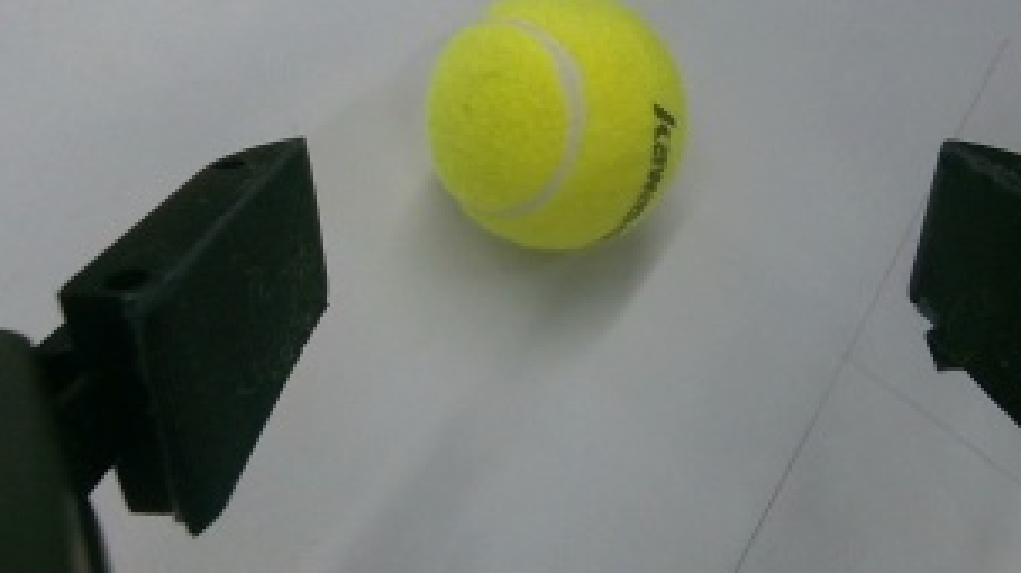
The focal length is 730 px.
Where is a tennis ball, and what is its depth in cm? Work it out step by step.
Pixel: (554, 106)
Opposite edges: (429, 117), (685, 117)
Span in the image = 685 - 429 = 256 px
True span ~ 6.1 cm
Distance = focal length * true span / span in the image = 730 * 6.1 / 256 = 17.4 cm
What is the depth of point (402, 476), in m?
0.17
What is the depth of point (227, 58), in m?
0.22
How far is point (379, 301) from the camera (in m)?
0.19
